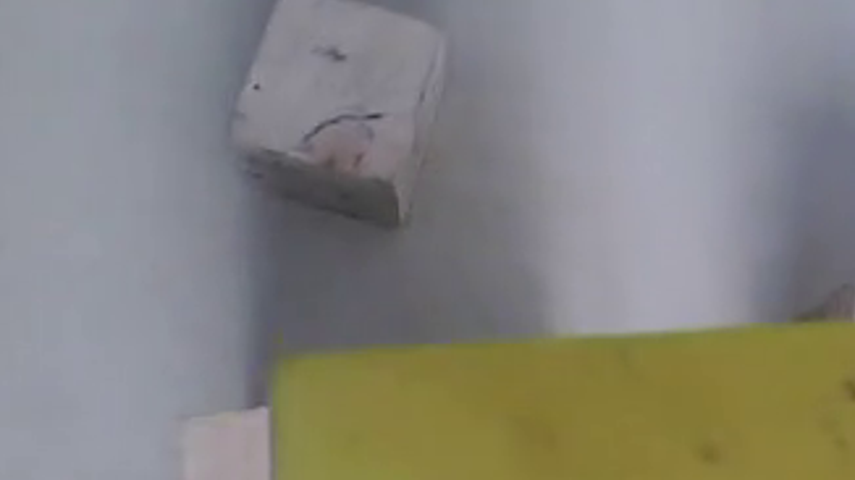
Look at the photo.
1. open gripper how much for the cube near (342, 93) (m)?
Just about 0.042 m.
